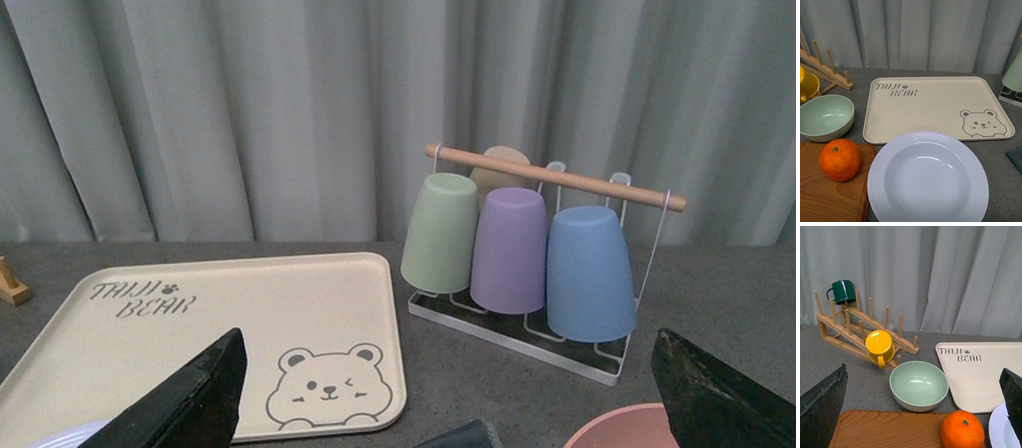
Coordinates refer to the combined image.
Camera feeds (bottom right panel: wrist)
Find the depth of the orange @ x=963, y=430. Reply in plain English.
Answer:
The range from the camera to the orange @ x=963, y=430 is 308 mm.
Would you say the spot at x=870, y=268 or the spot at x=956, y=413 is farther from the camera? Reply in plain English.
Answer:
Between the spot at x=870, y=268 and the spot at x=956, y=413, the object deeper in the scene is the spot at x=870, y=268.
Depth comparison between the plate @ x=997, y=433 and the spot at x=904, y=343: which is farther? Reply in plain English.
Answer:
Measured from the camera, the farther of the plate @ x=997, y=433 and the spot at x=904, y=343 is the spot at x=904, y=343.
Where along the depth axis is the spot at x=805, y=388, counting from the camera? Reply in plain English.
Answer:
The z-distance from the camera to the spot at x=805, y=388 is 444 mm.
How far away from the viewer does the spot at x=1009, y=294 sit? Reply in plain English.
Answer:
From where the picture was taken, the spot at x=1009, y=294 is about 637 mm away.
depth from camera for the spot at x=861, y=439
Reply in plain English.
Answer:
In this image, the depth of the spot at x=861, y=439 is roughly 343 mm.
